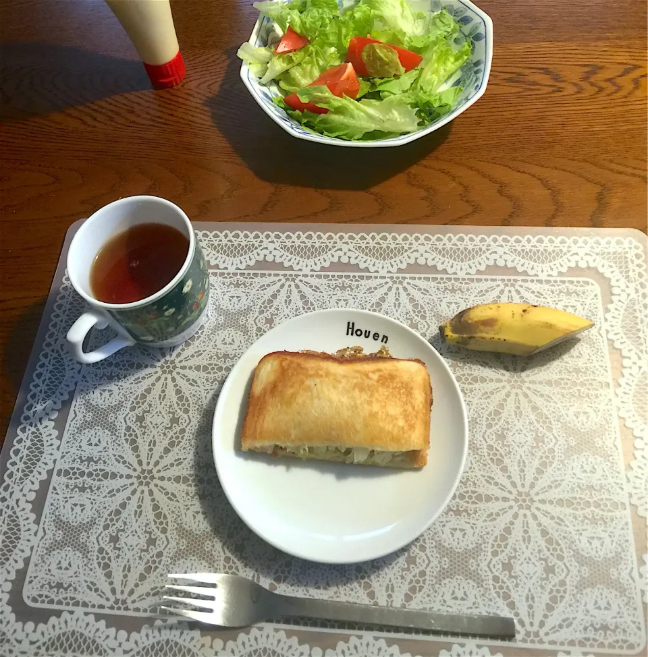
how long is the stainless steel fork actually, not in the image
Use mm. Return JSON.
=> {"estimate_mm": 198}
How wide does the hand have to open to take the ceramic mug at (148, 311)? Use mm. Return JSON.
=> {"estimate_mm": 85}
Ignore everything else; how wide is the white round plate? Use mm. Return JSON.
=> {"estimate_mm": 150}
